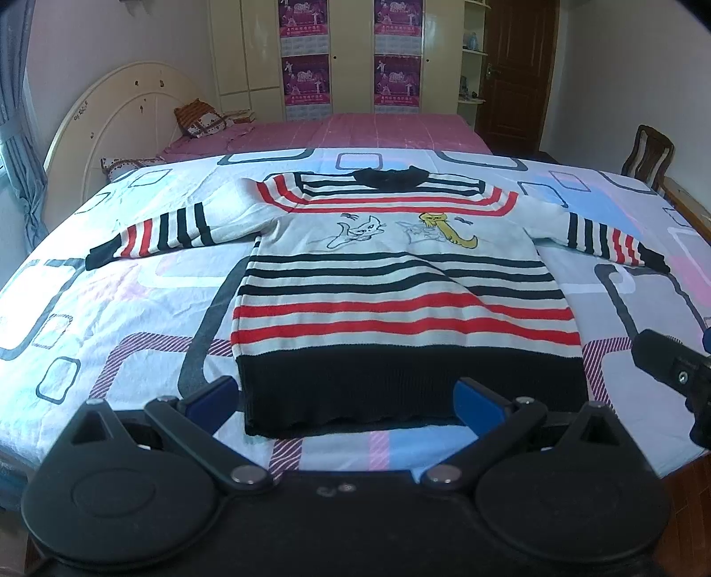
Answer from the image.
Q: Estimate depth: point (122, 149). Give it in cm. Return JSON.
A: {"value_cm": 117.5}
Q: is point (508, 91) closer than 140 cm to the camera
Return JSON.
A: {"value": false}
Q: What's the distance to point (235, 128) from the camera position? Give it in cm. Return JSON.
A: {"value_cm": 189.9}
Q: Let me know the depth of point (621, 273). Give it in cm. Return JSON.
A: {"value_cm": 38.8}
Q: How far is point (533, 333) from where the picture was taken? Give it in cm. Return JSON.
A: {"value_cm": 31.2}
Q: Of point (333, 53) and point (265, 450), which one is farther from the camera? Return JSON.
A: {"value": "point (333, 53)"}
